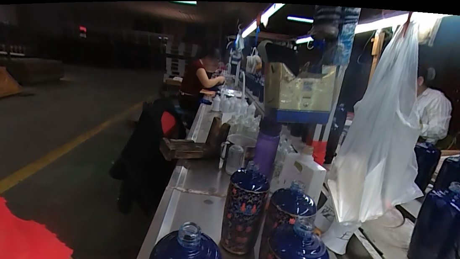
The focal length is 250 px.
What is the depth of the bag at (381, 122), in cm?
43.3
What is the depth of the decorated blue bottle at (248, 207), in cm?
50.9
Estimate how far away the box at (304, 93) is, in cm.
62.5
